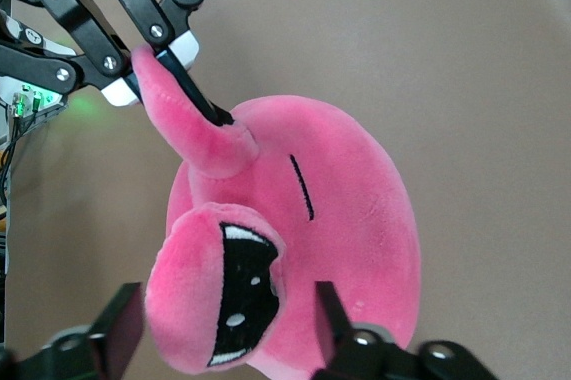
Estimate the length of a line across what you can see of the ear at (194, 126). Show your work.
Real size ≈ 6.0 cm
Edge pixels: (138, 81), (245, 167)
Apparent size = √((245 − 138)² + (167 − 81)²) = 137 px
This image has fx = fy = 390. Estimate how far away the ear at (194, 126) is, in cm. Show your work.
Distance = focal length × real size ÷ apparent size = 390 × 6.0 ÷ 137 = 17.1 cm
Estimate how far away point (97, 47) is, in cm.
16.6
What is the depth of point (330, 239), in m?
0.185
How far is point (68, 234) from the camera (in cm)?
76.7
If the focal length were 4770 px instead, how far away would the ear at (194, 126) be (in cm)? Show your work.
Distance = focal length × real size ÷ apparent size = 4770 × 6.0 ÷ 137 = 208.9 cm
